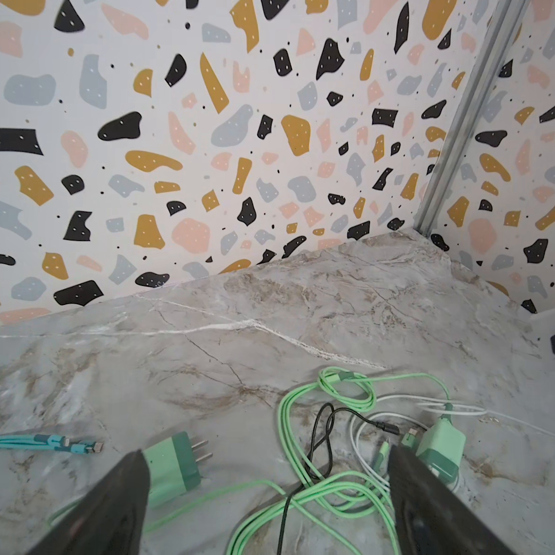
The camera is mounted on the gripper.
Prompt: I need to line up with the mint green plug seen at (443,445). How far sideways (inches)? Use a full sentence.
Response: The left-right offset of the mint green plug seen at (443,445) with respect to the end effector is 6.1 inches right.

Prompt: After a 8.2 inches push forward along its pointing axis, is the end effector still shy of the mint green plug seen at (443,445)? Yes or no?
Response: no

